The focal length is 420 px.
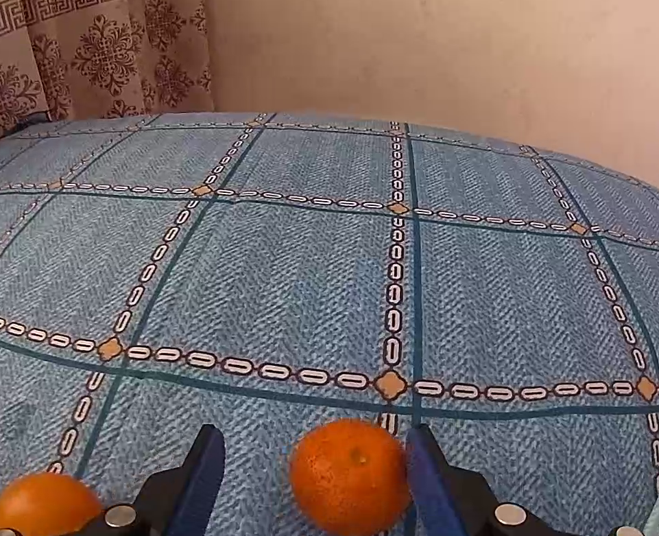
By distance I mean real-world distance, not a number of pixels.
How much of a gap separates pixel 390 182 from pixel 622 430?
0.693 feet

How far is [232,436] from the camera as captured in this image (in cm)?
14.6

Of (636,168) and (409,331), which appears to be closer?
(409,331)

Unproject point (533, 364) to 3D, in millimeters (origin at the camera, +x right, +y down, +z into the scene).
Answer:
(92, 41, 171)

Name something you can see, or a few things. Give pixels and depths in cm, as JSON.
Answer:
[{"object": "bedspread", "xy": [385, 292], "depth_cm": 20.1}, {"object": "round orange", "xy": [349, 477], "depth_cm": 10.8}]

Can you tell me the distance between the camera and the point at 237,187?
0.273 metres

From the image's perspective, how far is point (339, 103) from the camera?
0.969m

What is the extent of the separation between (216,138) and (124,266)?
0.167 metres

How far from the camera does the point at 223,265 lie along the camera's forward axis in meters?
0.211

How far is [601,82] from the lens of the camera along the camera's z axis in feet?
2.510

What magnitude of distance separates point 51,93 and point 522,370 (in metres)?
0.665

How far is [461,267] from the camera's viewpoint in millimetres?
218

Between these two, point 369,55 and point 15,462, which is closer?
point 15,462

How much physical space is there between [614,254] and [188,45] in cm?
95.6

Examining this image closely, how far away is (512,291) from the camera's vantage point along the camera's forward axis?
205mm

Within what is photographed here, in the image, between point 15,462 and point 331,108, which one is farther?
point 331,108

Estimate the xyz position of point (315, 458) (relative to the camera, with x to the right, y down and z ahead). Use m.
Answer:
(-0.004, 0.055, 0.114)

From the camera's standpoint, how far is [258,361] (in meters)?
0.172
